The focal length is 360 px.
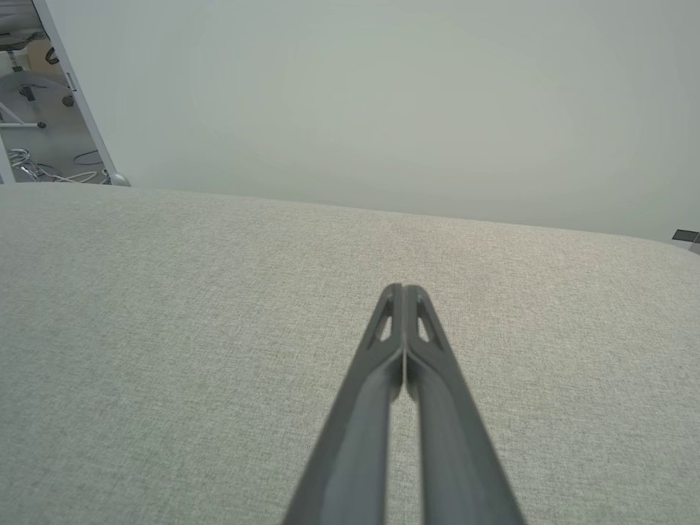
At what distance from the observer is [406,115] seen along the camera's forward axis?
1.864 ft

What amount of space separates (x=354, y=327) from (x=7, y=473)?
0.227 meters

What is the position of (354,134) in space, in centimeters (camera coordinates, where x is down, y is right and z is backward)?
(-22.0, 0.8, -61.8)

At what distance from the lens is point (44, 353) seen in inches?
11.17

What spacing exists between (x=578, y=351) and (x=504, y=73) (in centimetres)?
41.0

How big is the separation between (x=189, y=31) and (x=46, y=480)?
642mm

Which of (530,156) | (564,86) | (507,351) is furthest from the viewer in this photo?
(530,156)

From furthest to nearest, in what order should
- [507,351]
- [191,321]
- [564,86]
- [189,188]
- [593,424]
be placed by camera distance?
1. [189,188]
2. [564,86]
3. [191,321]
4. [507,351]
5. [593,424]

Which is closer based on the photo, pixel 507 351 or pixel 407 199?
pixel 507 351

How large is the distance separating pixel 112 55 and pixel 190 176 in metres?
0.244

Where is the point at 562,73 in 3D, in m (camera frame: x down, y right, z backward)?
(-0.264, 0.294, -0.460)

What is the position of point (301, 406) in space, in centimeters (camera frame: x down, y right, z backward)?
(9.4, -3.1, -23.7)

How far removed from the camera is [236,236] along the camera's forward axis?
1.321ft

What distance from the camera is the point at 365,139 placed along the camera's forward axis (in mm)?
616

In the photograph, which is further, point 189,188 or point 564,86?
point 189,188

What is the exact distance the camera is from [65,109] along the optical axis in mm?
2330

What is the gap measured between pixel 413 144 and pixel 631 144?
1.085ft

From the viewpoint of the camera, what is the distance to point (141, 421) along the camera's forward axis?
0.779 ft

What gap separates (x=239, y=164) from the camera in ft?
2.411

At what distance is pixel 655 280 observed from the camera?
33.4 centimetres

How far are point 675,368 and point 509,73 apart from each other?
426 millimetres

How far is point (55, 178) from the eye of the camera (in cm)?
147.6

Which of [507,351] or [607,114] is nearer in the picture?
[507,351]
